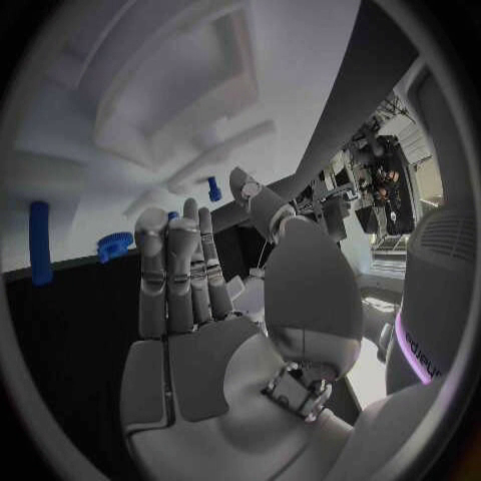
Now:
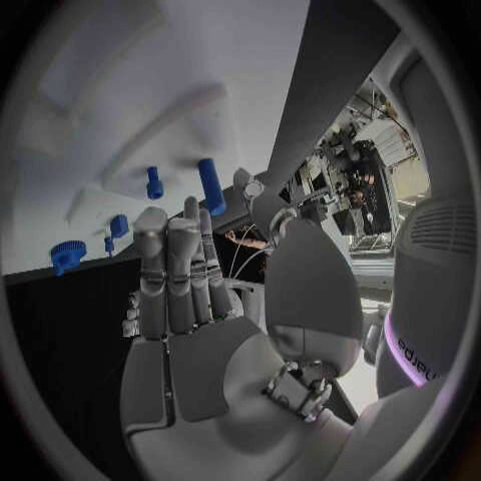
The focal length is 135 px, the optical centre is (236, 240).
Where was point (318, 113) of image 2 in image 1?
[342, 127]
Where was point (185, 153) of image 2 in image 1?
[236, 164]
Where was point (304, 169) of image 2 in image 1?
[327, 165]
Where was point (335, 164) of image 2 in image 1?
[358, 159]
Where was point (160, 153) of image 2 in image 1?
[218, 164]
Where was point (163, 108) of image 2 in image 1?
[228, 133]
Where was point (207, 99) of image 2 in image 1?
[261, 127]
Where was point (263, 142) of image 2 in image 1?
[295, 152]
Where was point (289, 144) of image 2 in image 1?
[316, 152]
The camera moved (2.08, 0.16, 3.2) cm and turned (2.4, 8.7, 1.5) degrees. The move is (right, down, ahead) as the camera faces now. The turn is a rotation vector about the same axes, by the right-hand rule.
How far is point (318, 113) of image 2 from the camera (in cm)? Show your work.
Match in image 1: (342, 127)
Lens distortion: too large to triangulate
Depth ≈ 11.3 cm
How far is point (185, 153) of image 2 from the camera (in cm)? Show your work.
Match in image 1: (236, 164)
Lens distortion: too large to triangulate
Depth ≈ 10.0 cm
